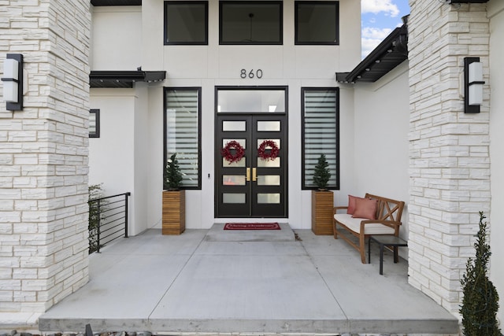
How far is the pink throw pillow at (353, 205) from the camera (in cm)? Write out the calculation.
Opposite edges: (355, 196), (350, 214)
Real size ≈ 35.9 cm
Size in pixels = √((355 - 350)² + (214 - 196)²) = 19 px
Focal length ≈ 250 px
Distance = focal length · real size / size in pixels = 250 · 35.9 / 19 = 472.4 cm
